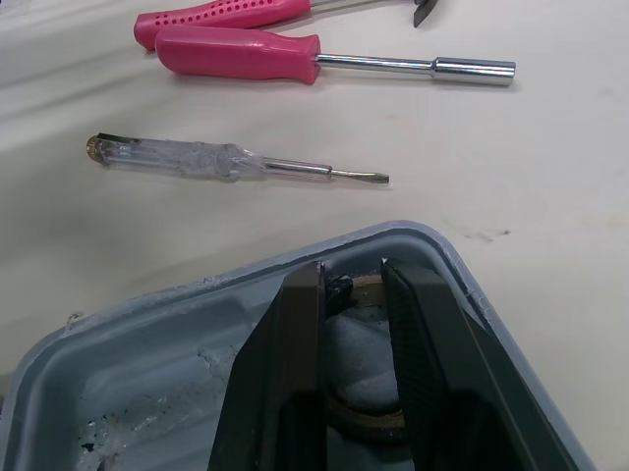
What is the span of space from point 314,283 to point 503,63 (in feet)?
0.438

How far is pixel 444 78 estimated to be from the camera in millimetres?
165

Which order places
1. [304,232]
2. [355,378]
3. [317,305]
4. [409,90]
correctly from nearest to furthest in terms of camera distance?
[317,305] < [355,378] < [304,232] < [409,90]

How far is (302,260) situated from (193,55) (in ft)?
0.440

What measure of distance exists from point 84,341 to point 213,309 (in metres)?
0.033

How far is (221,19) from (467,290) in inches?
7.52

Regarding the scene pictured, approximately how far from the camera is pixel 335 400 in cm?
9.2

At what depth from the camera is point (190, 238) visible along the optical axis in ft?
0.444

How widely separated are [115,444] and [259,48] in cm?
15.7

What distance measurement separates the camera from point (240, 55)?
0.576ft

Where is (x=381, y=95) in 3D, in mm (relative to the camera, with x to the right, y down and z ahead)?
(29, -61, 167)

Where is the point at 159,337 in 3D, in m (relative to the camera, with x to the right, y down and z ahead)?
(-0.042, 0.027, 0.103)

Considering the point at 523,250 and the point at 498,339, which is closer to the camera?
the point at 498,339

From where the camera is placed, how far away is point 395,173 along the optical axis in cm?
14.1

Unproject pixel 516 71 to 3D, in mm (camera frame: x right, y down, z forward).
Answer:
(86, -71, 165)

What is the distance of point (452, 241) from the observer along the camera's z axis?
0.405ft

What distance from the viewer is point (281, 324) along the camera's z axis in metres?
0.070

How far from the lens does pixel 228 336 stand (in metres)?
0.108

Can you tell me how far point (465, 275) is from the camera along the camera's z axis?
0.094 meters

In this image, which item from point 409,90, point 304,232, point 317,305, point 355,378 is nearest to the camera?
point 317,305

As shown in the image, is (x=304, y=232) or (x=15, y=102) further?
(x=15, y=102)

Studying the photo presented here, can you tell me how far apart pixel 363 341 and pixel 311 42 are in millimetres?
133

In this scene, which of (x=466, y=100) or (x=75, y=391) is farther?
(x=466, y=100)
